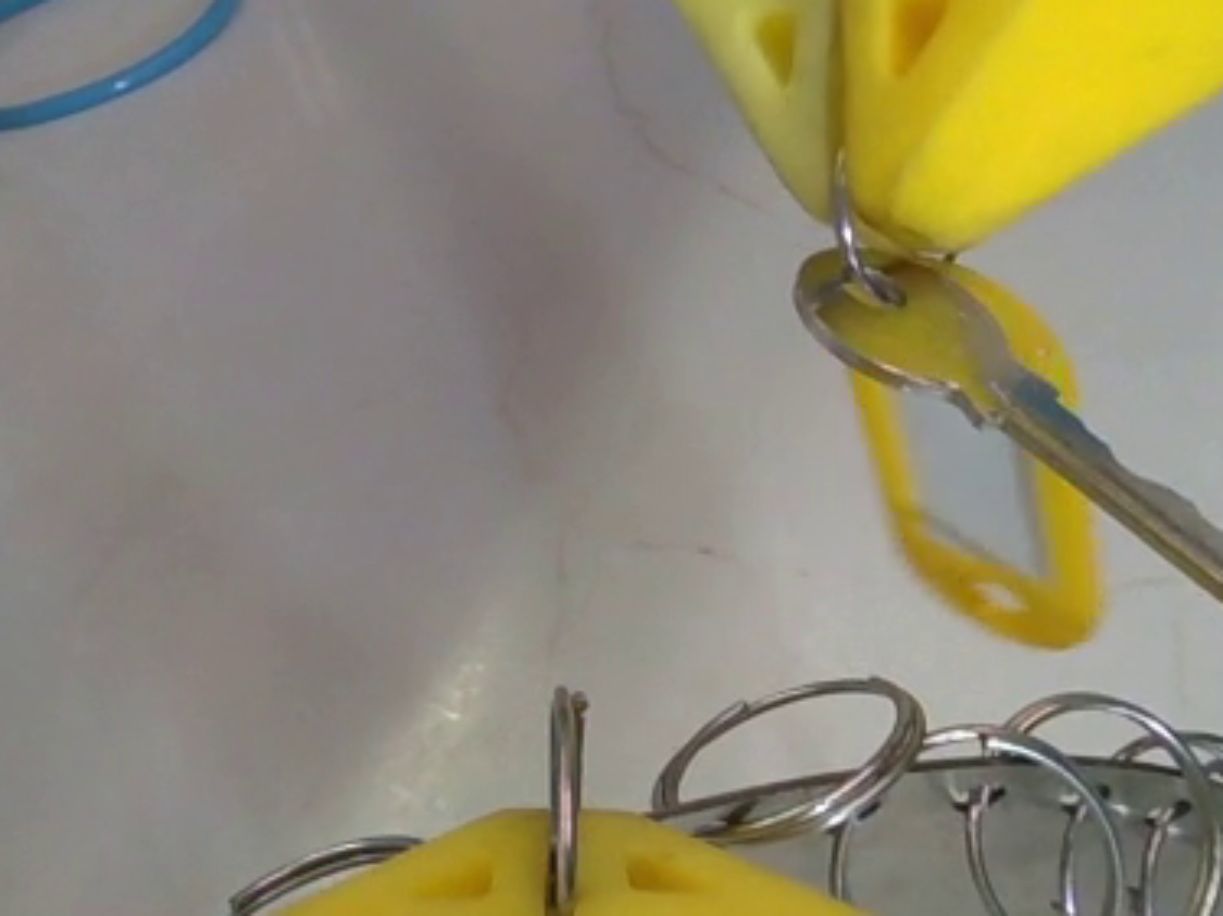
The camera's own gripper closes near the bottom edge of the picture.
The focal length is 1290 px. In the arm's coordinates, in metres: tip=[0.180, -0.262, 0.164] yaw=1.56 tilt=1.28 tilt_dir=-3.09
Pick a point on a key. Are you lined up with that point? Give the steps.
Key: at (937, 343)
Spot straight below the gripper: below the image
Gap right in the image ≈ 0.035 m
Gap up in the image ≈ 0.033 m
Image right, in the arm's axes = (cos(yaw), sin(yaw)) = (cos(1.56), sin(1.56)) = (0.011, 1.000)
Image up, in the arm's axes = (-sin(yaw), cos(yaw)) = (-1.000, 0.011)
Move = gap right × image right + gap up × image up = 0.035 × (0.011, 1.000) + 0.033 × (-1.000, 0.011) = (-0.033, 0.035) m
Target = tip + move = (0.180, -0.262) + (-0.033, 0.035) = (0.147, -0.227) m
Distance to move = √((-0.033)² + 0.035²) = 0.048 m
Lined up (within 0.02 m)? 0.048 ≥ 0.02, so no
